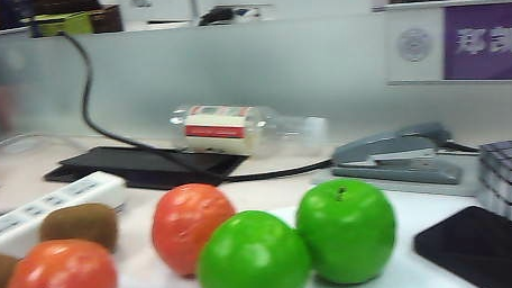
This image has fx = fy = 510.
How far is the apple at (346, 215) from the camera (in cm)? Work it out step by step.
Physical span ≈ 7.9 cm
Edge pixels: (346, 179), (346, 282)
Apparent span = 282 − 179 = 103 px
Distance = focal length × physical span ÷ apparent span = 510 × 7.9 ÷ 103 = 39.1 cm
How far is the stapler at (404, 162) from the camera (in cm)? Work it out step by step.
Physical span ≈ 6.4 cm
Edge pixels: (402, 189), (407, 127)
Apparent span = √((407 − 402)² + (189 − 127)²) = 62 px
Distance = focal length × physical span ÷ apparent span = 510 × 6.4 ÷ 62 = 52.6 cm
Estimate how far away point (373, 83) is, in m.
0.60
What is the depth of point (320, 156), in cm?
63.6
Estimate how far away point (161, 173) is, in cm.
62.2
